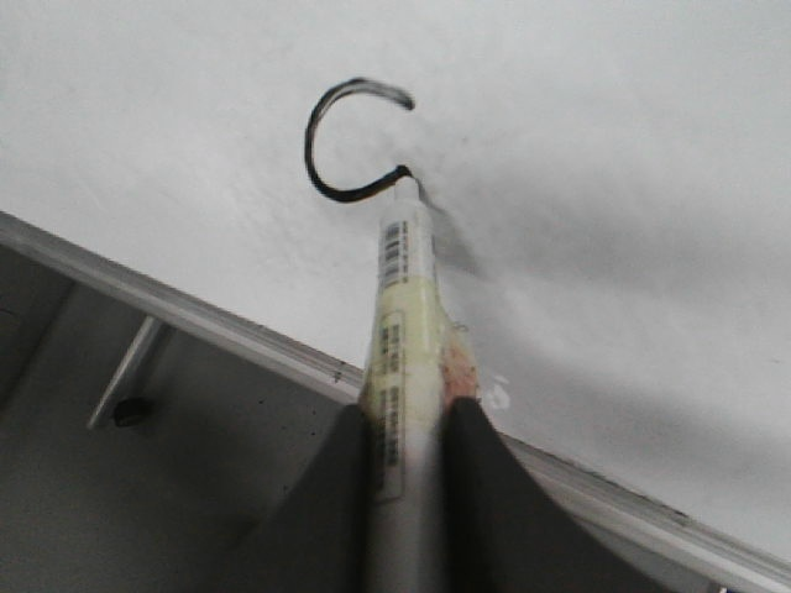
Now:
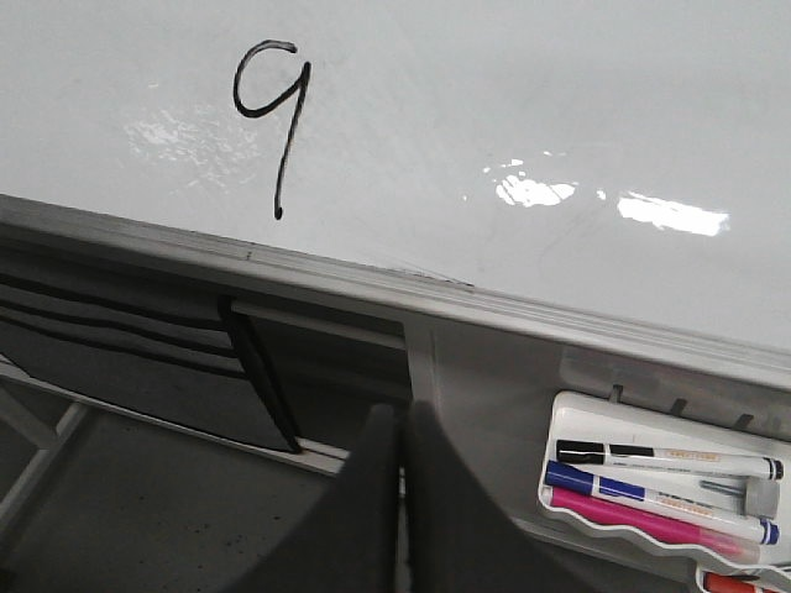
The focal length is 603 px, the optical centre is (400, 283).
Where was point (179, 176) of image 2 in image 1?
[234, 252]
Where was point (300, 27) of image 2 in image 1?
[424, 65]
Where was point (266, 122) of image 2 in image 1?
[361, 212]
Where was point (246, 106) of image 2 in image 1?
[326, 182]
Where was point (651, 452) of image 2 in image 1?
out of view
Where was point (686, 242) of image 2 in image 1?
out of view
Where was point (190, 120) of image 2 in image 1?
[242, 182]
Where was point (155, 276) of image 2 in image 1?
hidden
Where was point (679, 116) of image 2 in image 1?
out of view
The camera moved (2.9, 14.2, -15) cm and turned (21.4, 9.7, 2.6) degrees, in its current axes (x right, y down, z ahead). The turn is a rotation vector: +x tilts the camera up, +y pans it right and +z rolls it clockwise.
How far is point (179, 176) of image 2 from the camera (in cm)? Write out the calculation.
Same point in image 1: (234, 252)
Lens distortion: small
With the camera's turn undone = (234, 252) rotated by (-21.4, -9.7, -2.6) degrees = (107, 502)
Shift in y = 502 - 176 = 326 px
Pixels from centre = 502 - 283 = 219 px
Depth = (focal length · move down - pixels from centre · move ahead) / shift = (603 · 14.2 - 219 · (-15)) / 326 = (8562.6 - (-3285)) / 326 = 11847.6 / 326 = 36.3 cm
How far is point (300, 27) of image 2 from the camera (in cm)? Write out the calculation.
Same point in image 1: (424, 65)
Lens distortion: small
With the camera's turn undone = (424, 65) rotated by (-21.4, -9.7, -2.6) degrees = (317, 300)
Shift in y = 300 - 27 = 273 px
Pixels from centre = 300 - 283 = 17 px
Depth = (focal length · move down - pixels from centre · move ahead) / shift = (603 · 14.2 - 17 · (-15)) / 273 = (8562.6 - (-255)) / 273 = 8817.6 / 273 = 32.3 cm
